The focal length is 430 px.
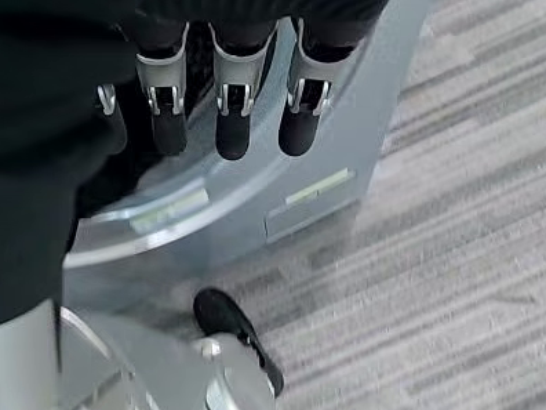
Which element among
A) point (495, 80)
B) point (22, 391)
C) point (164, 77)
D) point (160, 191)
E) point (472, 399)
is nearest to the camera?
point (22, 391)

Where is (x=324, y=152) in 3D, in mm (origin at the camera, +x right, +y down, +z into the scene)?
(58, -61, 534)

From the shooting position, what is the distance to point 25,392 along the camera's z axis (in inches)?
3.04

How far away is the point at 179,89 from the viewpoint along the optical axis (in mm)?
153

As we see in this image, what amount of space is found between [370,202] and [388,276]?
0.128 m

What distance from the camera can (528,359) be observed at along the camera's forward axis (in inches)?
24.93

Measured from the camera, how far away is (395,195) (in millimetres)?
756

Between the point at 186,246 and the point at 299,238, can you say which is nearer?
the point at 186,246

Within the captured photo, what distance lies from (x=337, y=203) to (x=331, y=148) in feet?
0.553

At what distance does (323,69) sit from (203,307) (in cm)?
54.3

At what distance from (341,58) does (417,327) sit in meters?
0.594

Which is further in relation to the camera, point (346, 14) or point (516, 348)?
point (516, 348)

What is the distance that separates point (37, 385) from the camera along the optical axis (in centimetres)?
7.9

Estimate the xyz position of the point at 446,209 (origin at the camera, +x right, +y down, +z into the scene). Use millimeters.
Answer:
(266, 9, 740)

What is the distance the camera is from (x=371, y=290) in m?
0.686

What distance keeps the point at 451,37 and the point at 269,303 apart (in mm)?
594

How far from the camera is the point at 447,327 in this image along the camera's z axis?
0.656 m

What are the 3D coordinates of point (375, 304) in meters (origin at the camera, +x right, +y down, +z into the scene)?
(0.151, 0.150, 0.676)

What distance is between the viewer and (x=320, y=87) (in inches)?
6.07

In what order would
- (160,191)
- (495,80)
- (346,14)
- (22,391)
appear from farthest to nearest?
1. (495,80)
2. (160,191)
3. (346,14)
4. (22,391)

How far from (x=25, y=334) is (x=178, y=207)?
0.417 metres

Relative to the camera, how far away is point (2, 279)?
0.063 m
